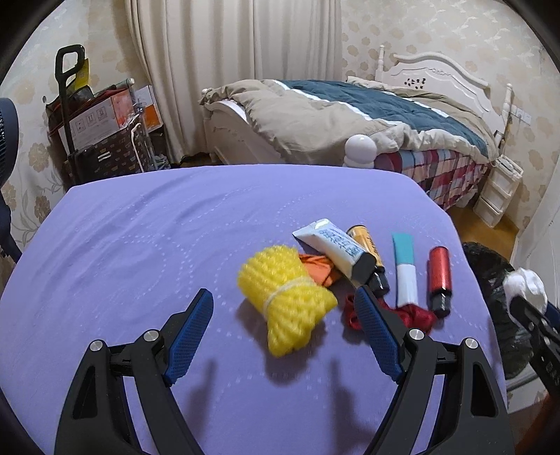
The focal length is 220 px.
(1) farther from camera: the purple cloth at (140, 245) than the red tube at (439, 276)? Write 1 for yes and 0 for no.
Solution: 1
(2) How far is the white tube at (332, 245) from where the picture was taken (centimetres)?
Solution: Roughly 17.1 centimetres from the viewpoint.
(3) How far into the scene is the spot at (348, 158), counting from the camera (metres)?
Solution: Around 0.349 metres.
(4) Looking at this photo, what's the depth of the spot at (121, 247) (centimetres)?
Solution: About 20.8 centimetres from the camera.
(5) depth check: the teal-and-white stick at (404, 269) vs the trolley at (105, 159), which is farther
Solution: The trolley, I'd say.
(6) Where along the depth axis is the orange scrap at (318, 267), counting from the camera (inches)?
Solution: The orange scrap at (318, 267) sits about 6.8 inches away.
